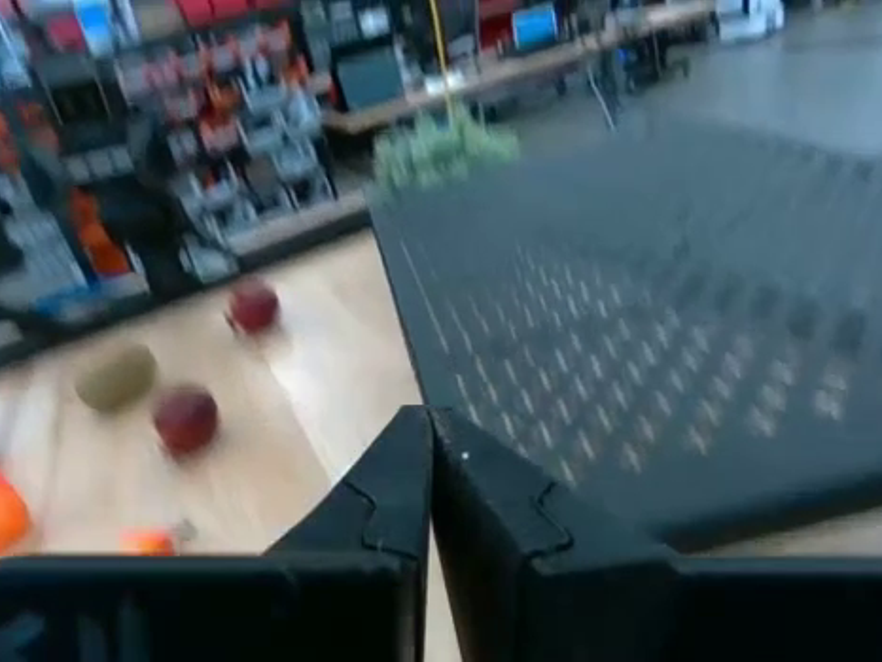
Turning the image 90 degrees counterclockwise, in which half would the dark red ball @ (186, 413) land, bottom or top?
bottom
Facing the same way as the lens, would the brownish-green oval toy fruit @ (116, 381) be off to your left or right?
left
